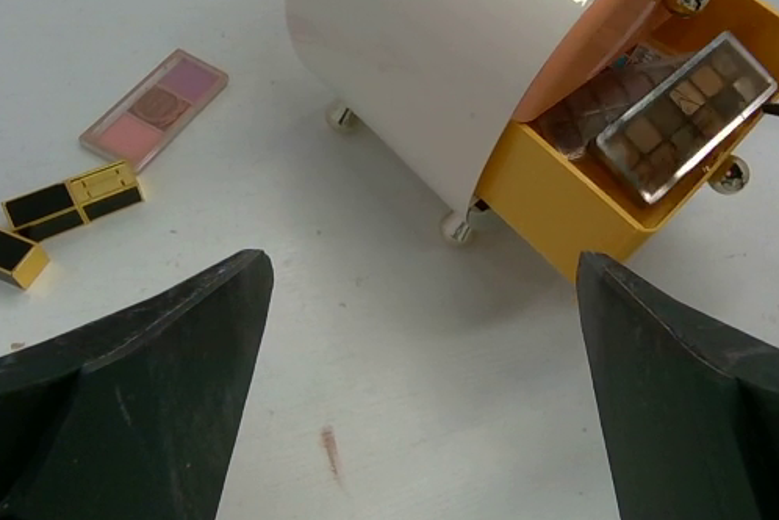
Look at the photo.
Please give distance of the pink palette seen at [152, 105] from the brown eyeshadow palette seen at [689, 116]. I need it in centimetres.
36.5 centimetres.
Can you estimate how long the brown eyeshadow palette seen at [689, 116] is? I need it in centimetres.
10.7 centimetres.
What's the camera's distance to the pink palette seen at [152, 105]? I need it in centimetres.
44.4 centimetres.
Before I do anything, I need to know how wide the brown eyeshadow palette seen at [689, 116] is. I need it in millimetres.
48 millimetres.
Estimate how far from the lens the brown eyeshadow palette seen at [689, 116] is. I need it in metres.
0.344 metres.
